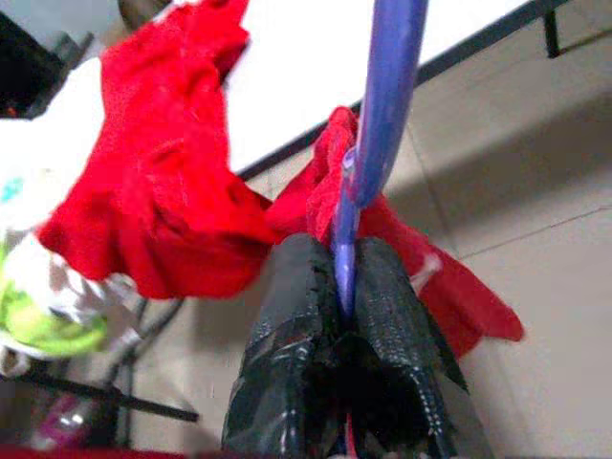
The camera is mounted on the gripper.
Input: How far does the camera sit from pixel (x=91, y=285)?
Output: The camera is 412 millimetres from pixel (x=91, y=285).
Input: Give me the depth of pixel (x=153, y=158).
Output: Somewhere near 356 millimetres.
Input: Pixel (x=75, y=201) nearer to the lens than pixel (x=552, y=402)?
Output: Yep
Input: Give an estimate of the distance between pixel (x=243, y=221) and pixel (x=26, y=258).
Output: About 270 millimetres apart.
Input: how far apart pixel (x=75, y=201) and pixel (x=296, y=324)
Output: approx 398 millimetres
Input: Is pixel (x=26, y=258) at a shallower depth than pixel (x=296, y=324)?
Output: Nope
